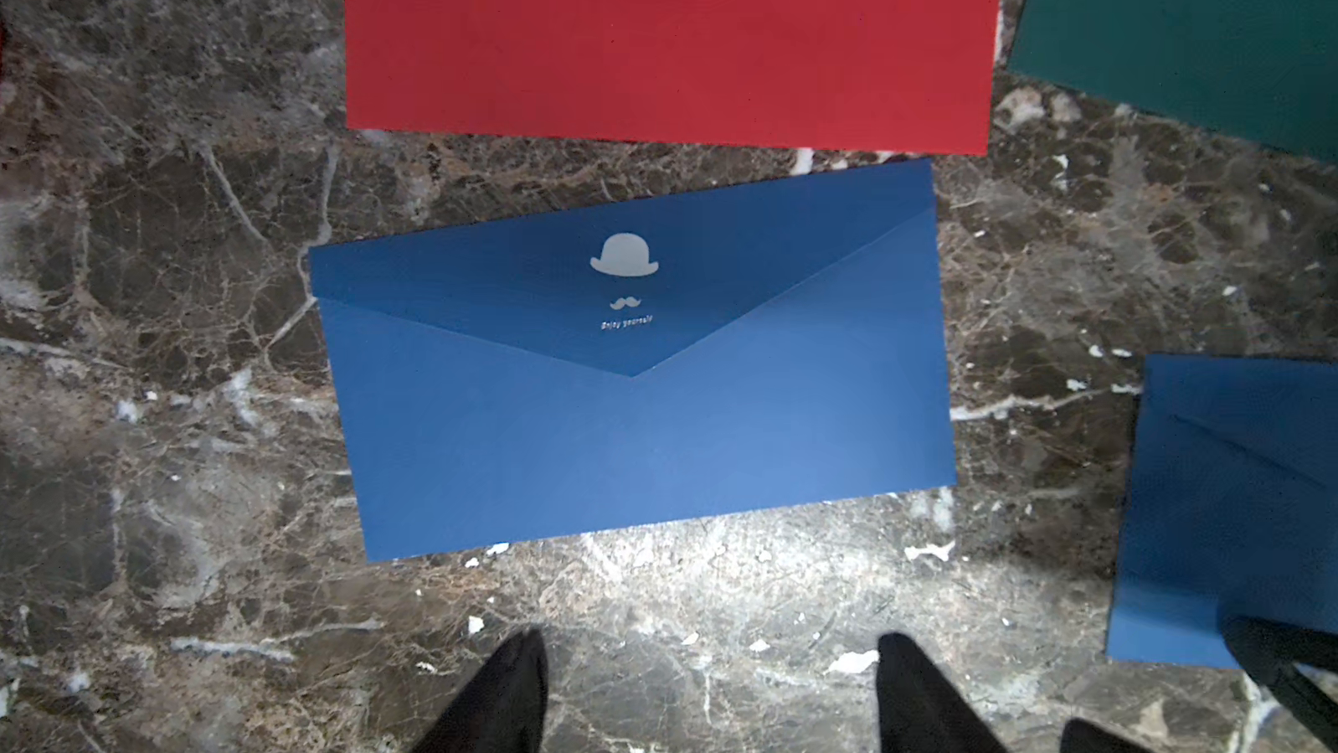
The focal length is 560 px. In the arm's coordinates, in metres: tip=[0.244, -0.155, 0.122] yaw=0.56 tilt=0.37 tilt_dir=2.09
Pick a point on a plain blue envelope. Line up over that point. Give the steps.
Plain blue envelope: at (685, 356)
Where the gripper would land: (690, 455)
Error right in the picture ≈ -0.002 m
Error up in the picture ≈ 0.034 m
Picture right, in the arm's axes = (cos(yaw), sin(yaw)) = (cos(0.56), sin(0.56)) = (0.847, 0.531)
Picture up, in the arm's axes = (-sin(yaw), cos(yaw)) = (-0.531, 0.847)
Move = error right × picture right + error up × picture up = -0.002 × (0.847, 0.531) + 0.034 × (-0.531, 0.847) = (-0.020, 0.028) m
Target = tip + move = (0.244, -0.155) + (-0.020, 0.028) = (0.224, -0.127) m
Length of the move = √((-0.020)² + 0.028²) = 0.034 m
Lined up before moving (within 0.02 m)? 0.034 ≥ 0.02, so no
